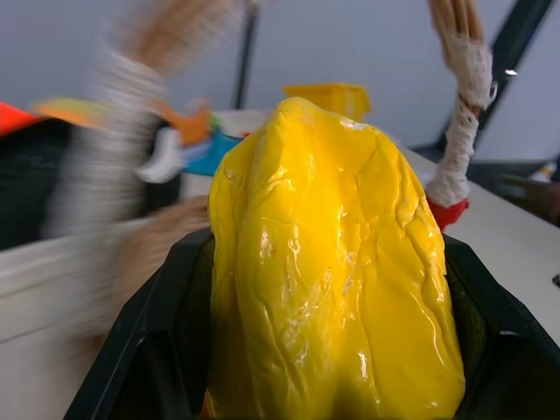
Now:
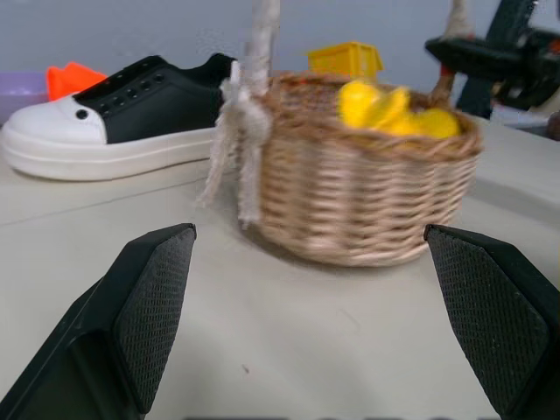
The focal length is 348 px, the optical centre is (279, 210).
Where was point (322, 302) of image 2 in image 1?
out of view
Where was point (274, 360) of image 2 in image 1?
out of view
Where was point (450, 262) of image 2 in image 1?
on the gripper
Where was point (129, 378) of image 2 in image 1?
on the gripper
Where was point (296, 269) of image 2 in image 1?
out of view
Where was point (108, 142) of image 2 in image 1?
out of view
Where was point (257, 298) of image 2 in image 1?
out of view
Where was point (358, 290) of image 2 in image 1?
out of view
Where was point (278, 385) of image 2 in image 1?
out of view
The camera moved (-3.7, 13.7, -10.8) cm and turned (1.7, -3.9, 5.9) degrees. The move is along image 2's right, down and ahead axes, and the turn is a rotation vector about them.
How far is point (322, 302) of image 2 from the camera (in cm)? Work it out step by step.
Same point in image 1: out of view, so can't triangulate
Depth by eye ≈ 22.4 cm
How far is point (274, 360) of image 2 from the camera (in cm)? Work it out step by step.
Same point in image 1: out of view, so can't triangulate
Depth by eye ≈ 18.2 cm
